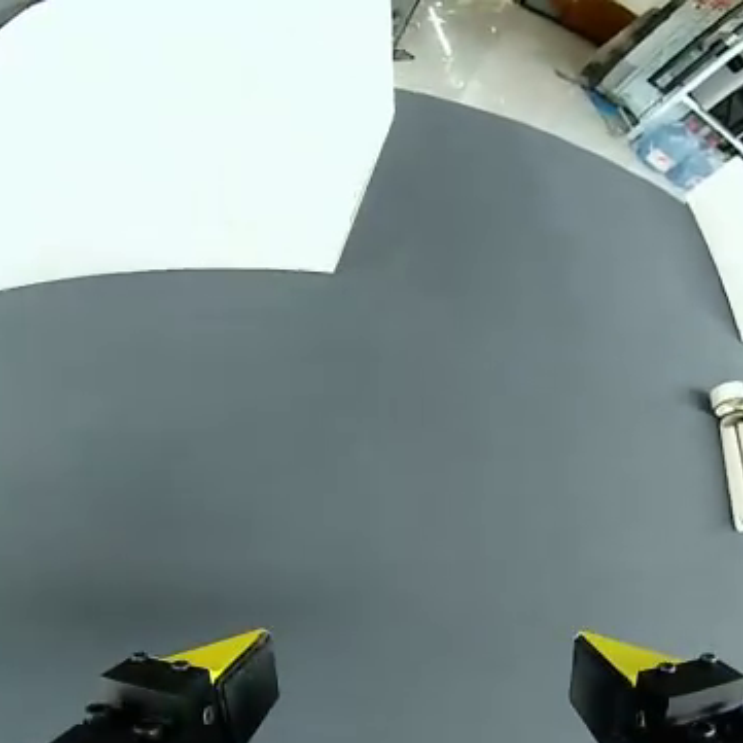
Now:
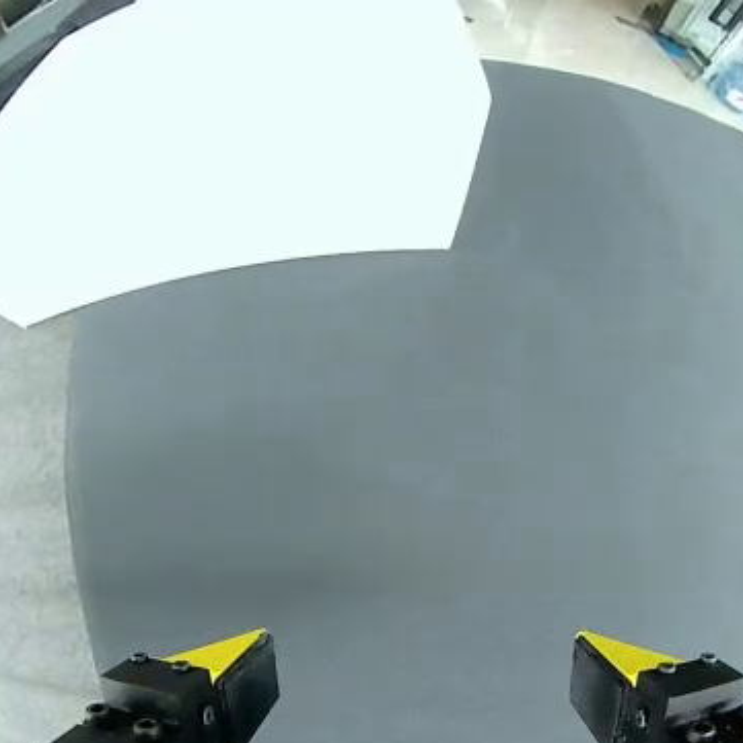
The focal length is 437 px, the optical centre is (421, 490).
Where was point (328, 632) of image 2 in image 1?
hidden
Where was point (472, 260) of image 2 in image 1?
[355, 286]
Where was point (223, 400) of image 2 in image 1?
[89, 411]
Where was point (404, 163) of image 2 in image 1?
[297, 176]
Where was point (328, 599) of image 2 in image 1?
[181, 632]
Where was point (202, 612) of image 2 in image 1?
[58, 637]
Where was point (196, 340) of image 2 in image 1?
[72, 346]
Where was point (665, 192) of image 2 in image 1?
[566, 235]
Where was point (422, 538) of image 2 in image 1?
[279, 571]
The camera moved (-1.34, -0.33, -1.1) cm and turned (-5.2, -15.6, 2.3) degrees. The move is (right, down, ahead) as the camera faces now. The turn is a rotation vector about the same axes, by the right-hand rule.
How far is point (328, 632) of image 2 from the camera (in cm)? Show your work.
In image 1: hidden, so can't triangulate
Depth by eye ~ 26.1 cm
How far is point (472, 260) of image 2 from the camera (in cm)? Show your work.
In image 1: (355, 286)
Lens distortion: too large to triangulate
Depth by eye ~ 28.5 cm
